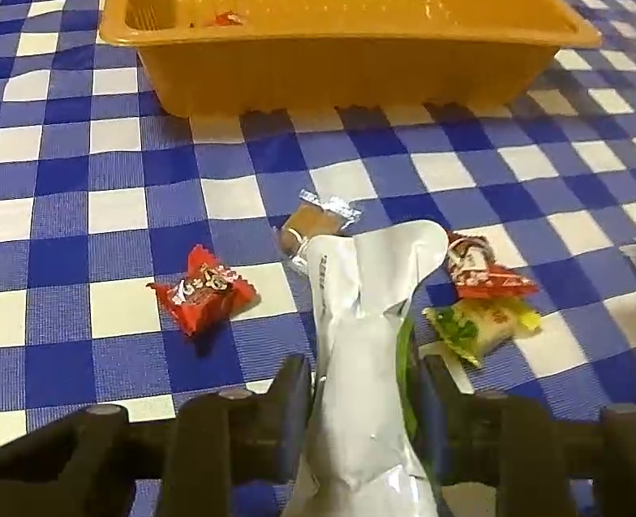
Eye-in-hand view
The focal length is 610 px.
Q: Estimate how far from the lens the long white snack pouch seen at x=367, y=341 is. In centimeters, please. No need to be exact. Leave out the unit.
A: 15
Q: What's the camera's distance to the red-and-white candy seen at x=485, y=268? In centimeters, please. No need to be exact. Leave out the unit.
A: 24
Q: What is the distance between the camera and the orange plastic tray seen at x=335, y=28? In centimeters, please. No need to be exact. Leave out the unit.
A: 28
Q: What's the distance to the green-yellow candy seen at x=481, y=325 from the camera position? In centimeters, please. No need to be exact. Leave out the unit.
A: 23
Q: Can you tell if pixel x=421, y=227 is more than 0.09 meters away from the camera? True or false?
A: true
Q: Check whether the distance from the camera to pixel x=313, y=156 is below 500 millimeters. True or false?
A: true
